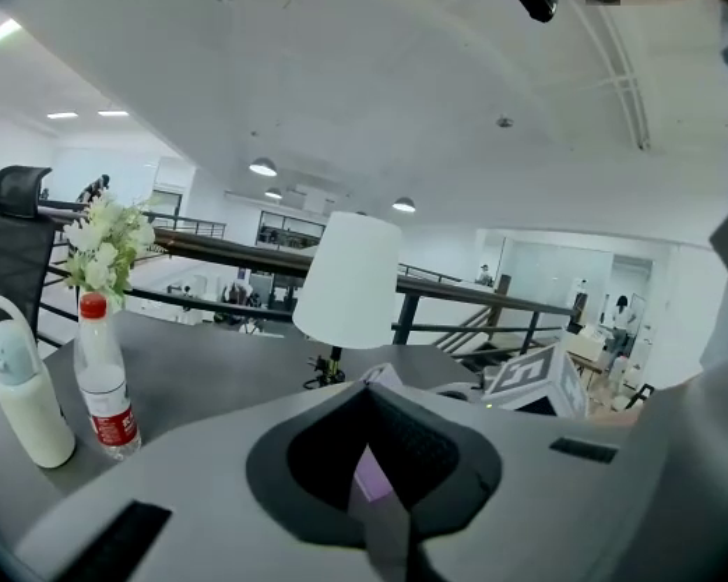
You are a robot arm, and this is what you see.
[request] How far is the spot at [280, 157] from where the picture was taken? A rough figure will do. Spell it out.
[reply] Four hundred thirty-two centimetres.
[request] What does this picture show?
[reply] A wide-angle view of a bright indoor space with a dark table holding a white-shaded lamp, bottles and pale flowers, beside a dark railing overlooking other work areas.
[request] please estimate depth for the spot at [517, 374]
A rough figure will do. Spell it out.
[reply] Fifteen centimetres.
[request] distance from camera to the spot at [527, 212]? A rough figure will do. Spell it out.
[reply] Two hundred eighty-eight centimetres.
[request] What's the depth to the lamp at pixel [357, 282]? A rough figure will do. Spell it out.
[reply] Twenty-seven centimetres.
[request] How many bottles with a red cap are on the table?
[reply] One
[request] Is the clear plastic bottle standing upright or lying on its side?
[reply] Upright
